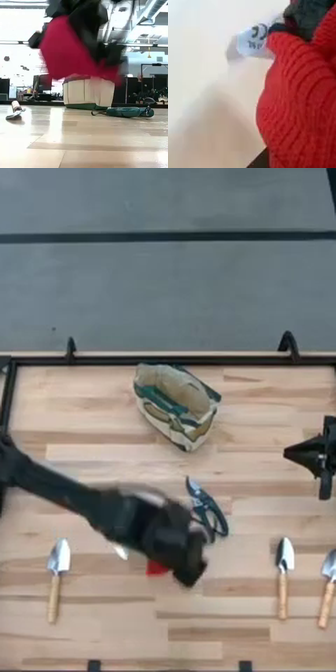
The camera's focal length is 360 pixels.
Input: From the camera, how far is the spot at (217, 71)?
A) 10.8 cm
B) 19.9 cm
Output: B
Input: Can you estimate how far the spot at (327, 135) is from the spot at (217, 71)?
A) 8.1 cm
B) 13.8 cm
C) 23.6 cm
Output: B
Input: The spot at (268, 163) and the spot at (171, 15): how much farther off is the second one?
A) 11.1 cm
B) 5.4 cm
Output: A
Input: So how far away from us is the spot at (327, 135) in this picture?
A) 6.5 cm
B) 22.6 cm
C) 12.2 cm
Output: A
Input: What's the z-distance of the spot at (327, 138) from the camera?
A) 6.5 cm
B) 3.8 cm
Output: A
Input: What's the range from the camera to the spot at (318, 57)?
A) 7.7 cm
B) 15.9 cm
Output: A
